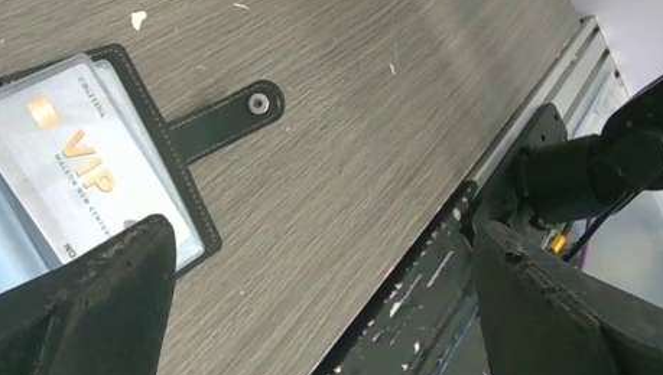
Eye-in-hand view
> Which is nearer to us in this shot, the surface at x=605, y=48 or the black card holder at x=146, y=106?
Of the surface at x=605, y=48 and the black card holder at x=146, y=106, the camera is closer to the black card holder at x=146, y=106.
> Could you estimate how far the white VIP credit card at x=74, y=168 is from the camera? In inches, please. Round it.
The camera sees the white VIP credit card at x=74, y=168 at a depth of 10 in.
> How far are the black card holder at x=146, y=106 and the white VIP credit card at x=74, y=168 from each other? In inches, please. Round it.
distance from the black card holder at x=146, y=106 to the white VIP credit card at x=74, y=168 is roughly 2 in
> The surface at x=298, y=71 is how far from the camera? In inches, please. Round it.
The camera sees the surface at x=298, y=71 at a depth of 14 in.
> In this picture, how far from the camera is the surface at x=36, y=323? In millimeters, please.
The camera sees the surface at x=36, y=323 at a depth of 85 mm.
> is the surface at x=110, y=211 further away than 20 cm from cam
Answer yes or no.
yes
